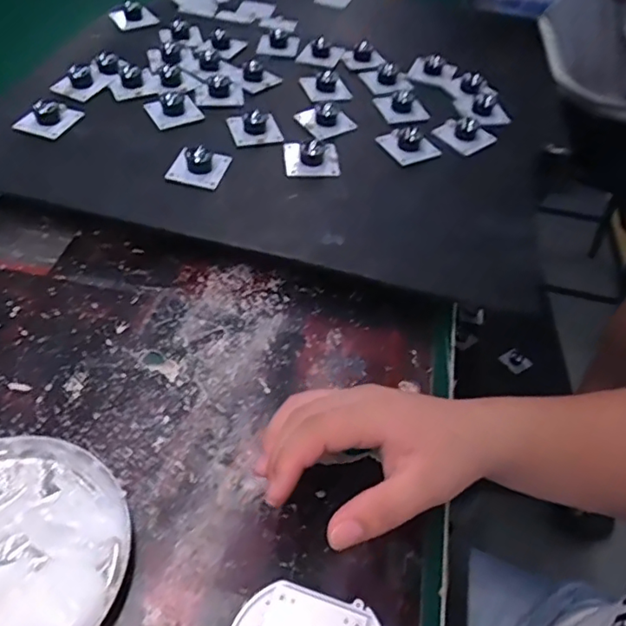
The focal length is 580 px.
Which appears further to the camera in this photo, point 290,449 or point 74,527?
point 74,527

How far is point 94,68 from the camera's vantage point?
1.823 feet

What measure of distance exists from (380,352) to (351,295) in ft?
0.188

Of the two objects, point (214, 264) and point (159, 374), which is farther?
point (214, 264)

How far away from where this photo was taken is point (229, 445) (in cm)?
34.6

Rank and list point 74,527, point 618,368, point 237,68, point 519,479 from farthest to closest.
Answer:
point 618,368 → point 237,68 → point 519,479 → point 74,527

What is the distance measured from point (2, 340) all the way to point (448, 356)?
0.997 ft

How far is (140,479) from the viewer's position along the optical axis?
0.327 meters

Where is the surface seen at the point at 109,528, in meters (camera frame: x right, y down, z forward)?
(-0.106, 0.112, 0.300)

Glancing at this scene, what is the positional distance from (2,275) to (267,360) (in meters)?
0.209

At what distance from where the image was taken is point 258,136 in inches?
19.94

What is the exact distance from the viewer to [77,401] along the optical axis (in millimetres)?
357

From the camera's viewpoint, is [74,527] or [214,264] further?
[214,264]

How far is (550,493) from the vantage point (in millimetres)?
353

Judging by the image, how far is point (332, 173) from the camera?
486 mm

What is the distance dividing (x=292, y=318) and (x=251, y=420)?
0.088m

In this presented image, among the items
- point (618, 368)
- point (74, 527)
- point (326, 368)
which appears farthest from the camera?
point (618, 368)

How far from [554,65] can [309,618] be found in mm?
957

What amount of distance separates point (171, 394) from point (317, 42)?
0.442 metres

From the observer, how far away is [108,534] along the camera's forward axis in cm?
29.7

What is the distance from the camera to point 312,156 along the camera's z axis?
0.482 m

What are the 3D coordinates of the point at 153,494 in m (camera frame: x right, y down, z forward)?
(-0.089, 0.101, 0.321)

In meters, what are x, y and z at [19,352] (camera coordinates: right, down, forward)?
(-0.192, 0.026, 0.378)
